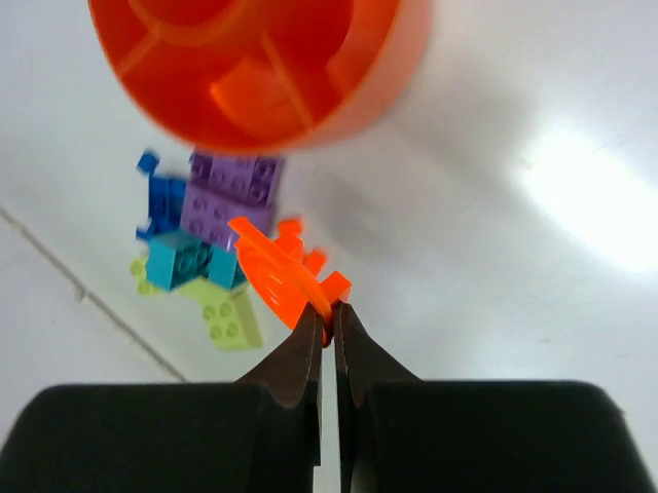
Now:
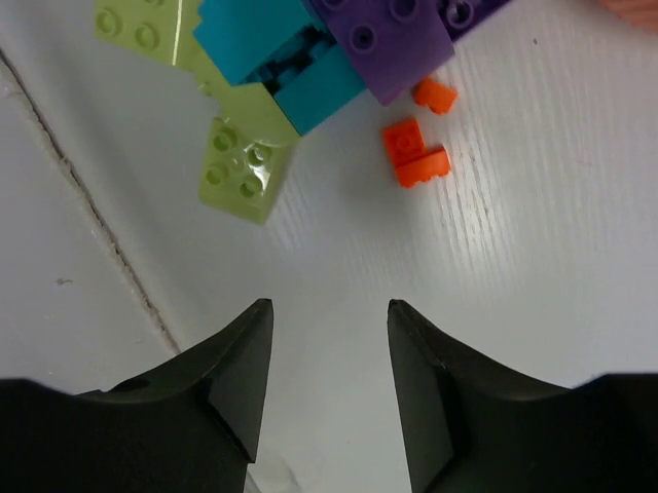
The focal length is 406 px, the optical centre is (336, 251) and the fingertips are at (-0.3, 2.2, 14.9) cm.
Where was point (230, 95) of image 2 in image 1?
[193, 291]
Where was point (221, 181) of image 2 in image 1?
[220, 335]
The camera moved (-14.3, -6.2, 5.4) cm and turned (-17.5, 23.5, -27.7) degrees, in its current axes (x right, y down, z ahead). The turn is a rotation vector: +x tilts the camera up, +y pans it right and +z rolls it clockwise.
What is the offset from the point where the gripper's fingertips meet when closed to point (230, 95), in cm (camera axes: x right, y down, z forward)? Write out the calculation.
Same point in image 1: (193, 291)
Lens distortion: small
Without the rotation = (193, 291) rotated by (17.5, -23.5, 27.7) degrees = (-18, 14)
Disparity in x = -18 - 230 = -248 px
Pixels from centre = -18 - 336 = -354 px
Depth = (focal length × move right - pixels from centre × move ahead) / disparity = (406 × (-14.3) - (-354) × 5.4) / (-248) = (-5805.8 - (-1911.6)) / (-248) = -3894.2 / (-248) = 15.7 cm
Right of the camera = (x - centre x) × depth / focal length = (230 - 336) × 15.7 / 406 = -4.1 cm
Down from the camera = (y - centre y) × depth / focal length = (95 - 251) × 15.7 / 406 = -6.0 cm
Offset = (right, down, depth) - fingertips = (-4.1, -6.0, 15.7) - (-0.3, 2.2, 14.9) = (-3.8, -8.2, 0.8) cm
Would closing now pinch that exact spot? no
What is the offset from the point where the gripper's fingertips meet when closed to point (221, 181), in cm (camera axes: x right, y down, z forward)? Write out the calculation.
Same point in image 1: (220, 335)
Lens distortion: small
Without the rotation = (220, 335) rotated by (17.5, -23.5, 27.7) degrees = (4, 90)
Disparity in x = 4 - 221 = -217 px
Pixels from centre = 4 - 336 = -332 px
Depth = (focal length × move right - pixels from centre × move ahead) / disparity = (406 × (-14.3) - (-332) × 5.4) / (-217) = (-5805.8 - (-1792.8)) / (-217) = -4013 / (-217) = 18.5 cm
Right of the camera = (x - centre x) × depth / focal length = (221 - 336) × 18.5 / 406 = -5.2 cm
Down from the camera = (y - centre y) × depth / focal length = (181 - 251) × 18.5 / 406 = -3.2 cm
Offset = (right, down, depth) - fingertips = (-5.2, -3.2, 18.5) - (-0.3, 2.2, 14.9) = (-4.9, -5.4, 3.6) cm
Would closing now pinch that exact spot? no
